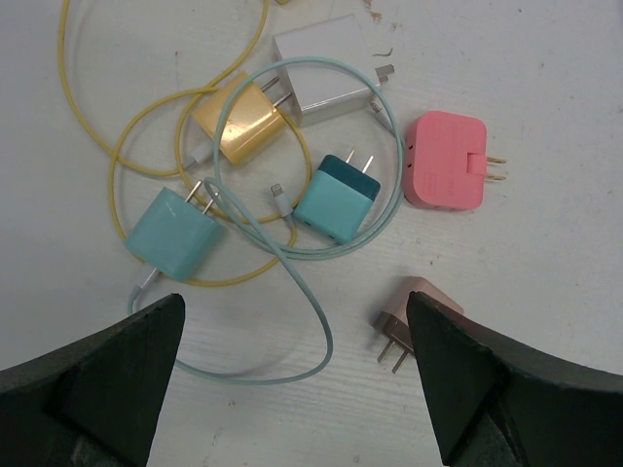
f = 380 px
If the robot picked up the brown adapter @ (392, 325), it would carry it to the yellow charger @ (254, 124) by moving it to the left in the frame.
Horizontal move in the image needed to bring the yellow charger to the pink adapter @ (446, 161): right.
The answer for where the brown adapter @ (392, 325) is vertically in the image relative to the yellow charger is down.
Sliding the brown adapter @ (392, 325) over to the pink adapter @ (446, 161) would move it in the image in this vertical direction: up.
